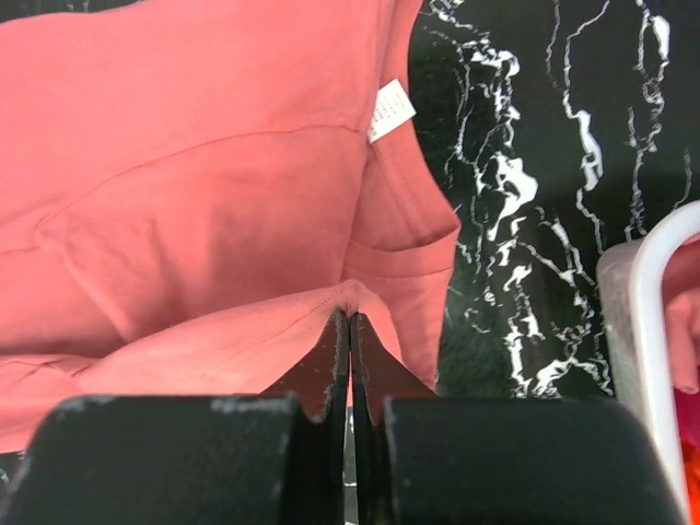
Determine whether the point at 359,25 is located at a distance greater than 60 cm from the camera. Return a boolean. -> false
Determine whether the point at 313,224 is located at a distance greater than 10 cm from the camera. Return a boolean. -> true
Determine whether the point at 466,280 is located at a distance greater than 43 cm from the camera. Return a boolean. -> false
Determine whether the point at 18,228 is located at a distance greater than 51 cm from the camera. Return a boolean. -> false
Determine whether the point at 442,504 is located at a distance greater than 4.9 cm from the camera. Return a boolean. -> false
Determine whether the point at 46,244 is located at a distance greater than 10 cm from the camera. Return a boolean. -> true
